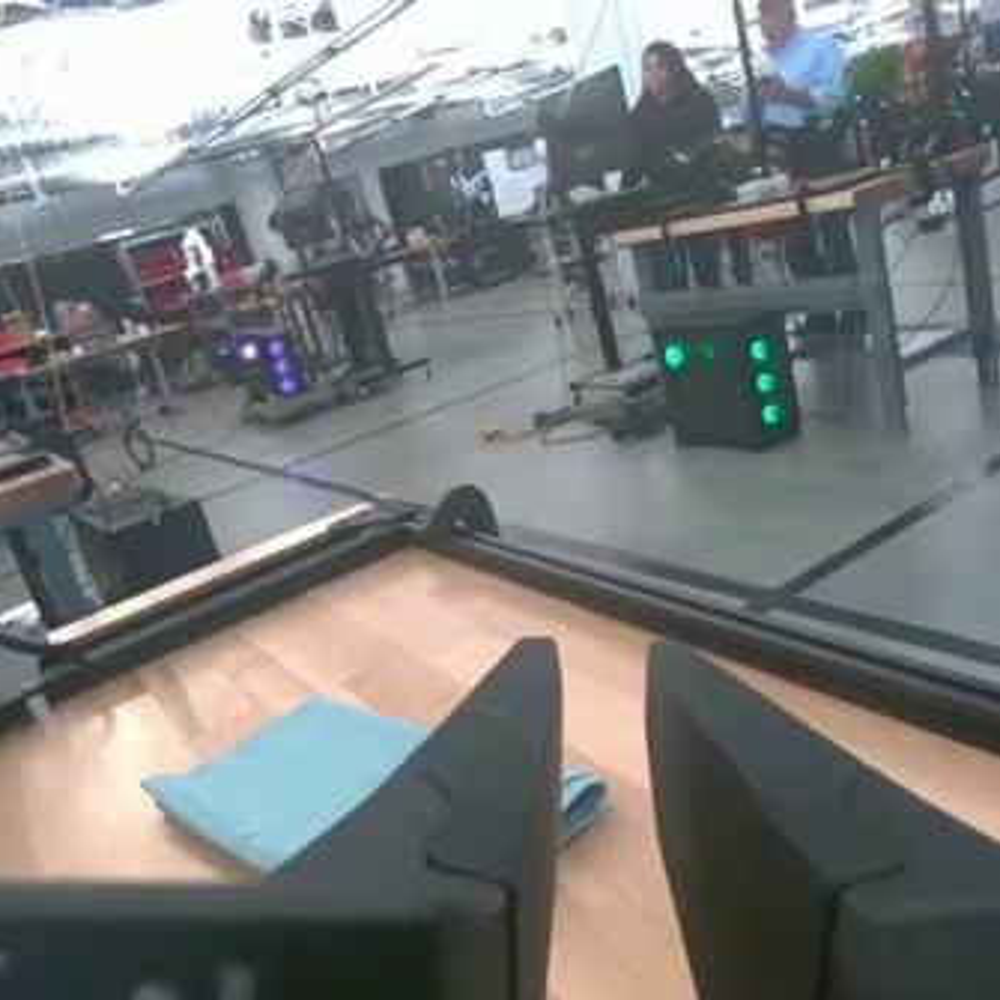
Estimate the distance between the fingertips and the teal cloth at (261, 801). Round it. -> Right now, the teal cloth at (261, 801) is 40 cm from the gripper tips.
